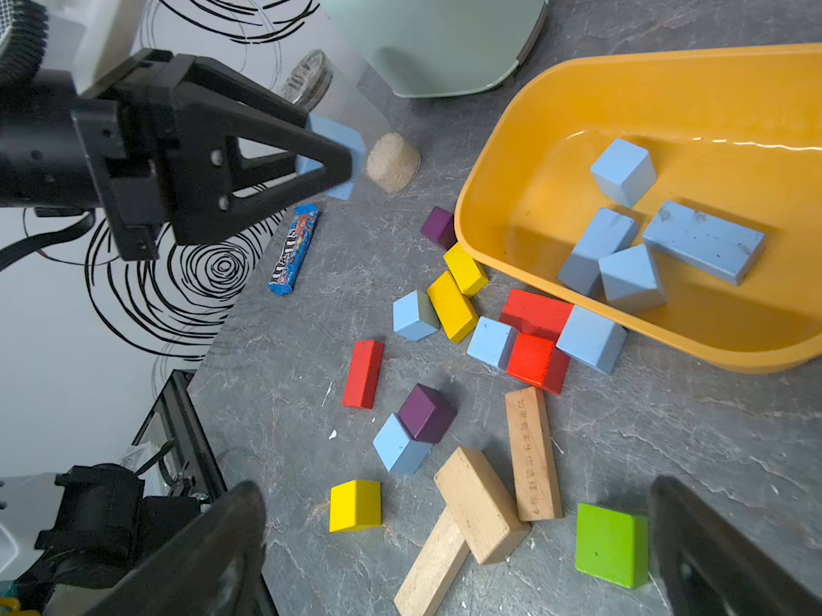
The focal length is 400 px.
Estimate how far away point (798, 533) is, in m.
0.19
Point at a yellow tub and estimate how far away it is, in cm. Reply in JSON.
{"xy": [796, 140], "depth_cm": 24.4}
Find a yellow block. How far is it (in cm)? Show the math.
Pixel: (355, 499)
Opposite edges: (330, 506), (381, 506)
Apparent span = 381 − 330 = 51 px
True span ≈ 4.1 cm
Depth = focal length × true span / apparent span = 400 × 4.1 / 51 = 32.2 cm
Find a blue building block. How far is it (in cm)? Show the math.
Pixel: (712, 244)
Opposite edges: (692, 265), (714, 216)
Apparent span = √((714 − 692)² + (265 − 216)²) = 54 px
True span ≈ 3.2 cm
Depth = focal length × true span / apparent span = 400 × 3.2 / 54 = 23.7 cm
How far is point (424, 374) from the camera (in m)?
0.36
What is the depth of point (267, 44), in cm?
66.3
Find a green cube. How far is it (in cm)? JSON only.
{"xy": [609, 533], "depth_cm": 20.6}
